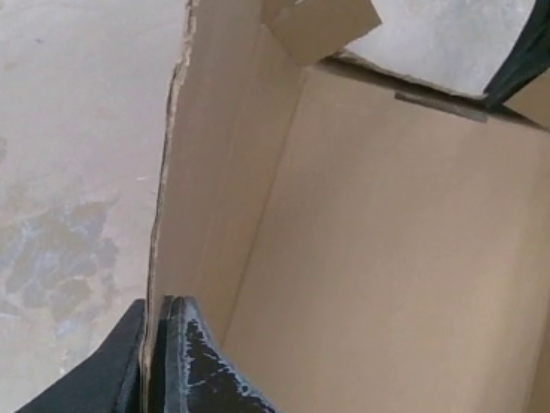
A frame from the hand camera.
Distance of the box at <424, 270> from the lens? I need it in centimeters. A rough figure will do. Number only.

42

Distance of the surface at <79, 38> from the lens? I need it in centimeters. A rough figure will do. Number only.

45

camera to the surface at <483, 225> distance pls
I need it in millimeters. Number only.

427

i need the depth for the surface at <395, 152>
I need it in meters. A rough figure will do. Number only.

0.43

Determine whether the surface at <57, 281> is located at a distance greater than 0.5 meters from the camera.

No.

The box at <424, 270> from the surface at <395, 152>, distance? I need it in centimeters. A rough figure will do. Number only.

8

